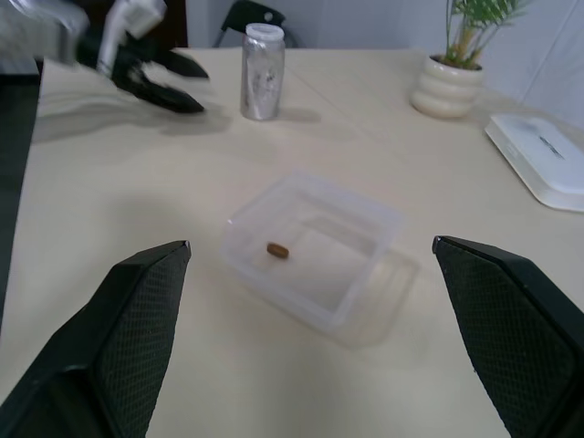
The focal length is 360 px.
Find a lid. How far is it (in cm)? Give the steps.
Pixel: (258, 31)
Opposite edges: (245, 29), (284, 35)
Span in the image = sqrt((284 - 245)^2 + (35 - 29)^2) = 39 px
Physical span ≈ 4.7 cm
Depth = focal length * physical span / span in the image = 360 * 4.7 / 39 = 43.4 cm
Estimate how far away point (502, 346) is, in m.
0.071
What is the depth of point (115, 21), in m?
0.362
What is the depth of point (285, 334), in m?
0.240
